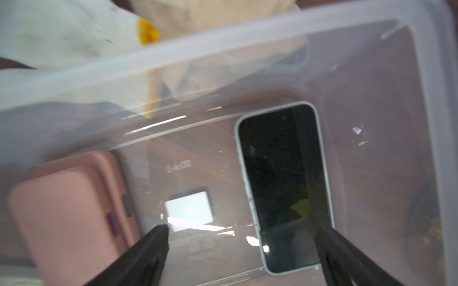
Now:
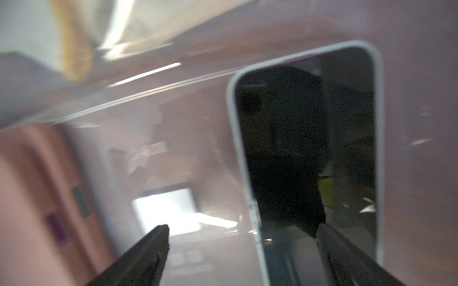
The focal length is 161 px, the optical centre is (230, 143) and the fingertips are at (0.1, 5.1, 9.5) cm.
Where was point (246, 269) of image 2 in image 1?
[247, 253]
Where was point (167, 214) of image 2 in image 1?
[189, 211]
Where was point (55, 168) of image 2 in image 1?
[113, 182]
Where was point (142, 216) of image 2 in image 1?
[170, 214]
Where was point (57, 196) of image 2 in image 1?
[112, 201]
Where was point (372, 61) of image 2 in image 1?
[314, 112]
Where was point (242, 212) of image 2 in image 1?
[241, 207]
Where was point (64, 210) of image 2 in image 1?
[116, 211]
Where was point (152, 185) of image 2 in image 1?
[178, 190]
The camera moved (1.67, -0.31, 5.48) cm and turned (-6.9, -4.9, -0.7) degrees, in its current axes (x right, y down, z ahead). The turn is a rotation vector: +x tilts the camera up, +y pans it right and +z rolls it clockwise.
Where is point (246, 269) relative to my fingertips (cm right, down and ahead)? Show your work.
Same point in image 1: (247, 253)
Lens distortion: small
Corrected for the turn = (247, 253) rotated by (6.9, 4.9, 0.7) degrees = (258, 228)
Disparity in y = 228 - 269 = -41 px
Pixels from centre = 228 - 143 = 85 px
Depth = (focal length * move down - pixels from centre * move ahead) / disparity = (161 * (-0.31) - 85 * 5.48) / (-41) = (-49.91 - 465.8) / (-41) = -515.71 / (-41) = 12.6 cm
Right of the camera ~ 1.2 cm
Down from the camera ~ 9.3 cm
From the fingertips = (right, down, depth) - fingertips = (1.2, 9.3, 12.6) - (0.1, 5.1, 9.5) = (1.1, 4.2, 3.1) cm
Is that point where the fingertips would close? no
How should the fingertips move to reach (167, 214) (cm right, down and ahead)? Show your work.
Same point in image 1: (189, 211)
Lens distortion: small
Corrected for the turn = (189, 211) rotated by (6.9, 4.9, 0.7) degrees = (204, 188)
Disparity in x = 204 - 167 = 37 px
Pixels from centre = 204 - 230 = -26 px
Depth = (focal length * move right - pixels from centre * move ahead) / disparity = (161 * 1.67 - (-26) * 5.48) / 37 = (268.87 - (-142.48)) / 37 = 411.35 / 37 = 11.1 cm
Right of the camera ~ -4.4 cm
Down from the camera ~ 4.6 cm
From the fingertips = (right, down, depth) - fingertips = (-4.4, 4.6, 11.1) - (0.1, 5.1, 9.5) = (-4.5, -0.5, 1.6) cm
Is that point where the fingertips would close? no
